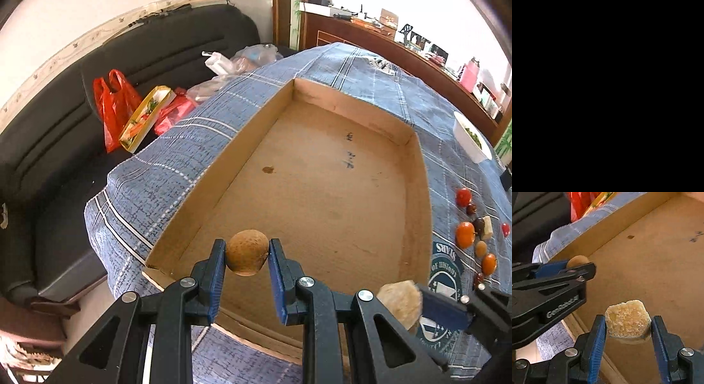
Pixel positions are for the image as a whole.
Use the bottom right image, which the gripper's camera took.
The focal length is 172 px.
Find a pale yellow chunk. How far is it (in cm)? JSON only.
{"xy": [627, 318], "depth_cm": 11.3}
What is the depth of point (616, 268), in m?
0.235
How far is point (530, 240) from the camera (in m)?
1.110
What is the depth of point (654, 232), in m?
0.257
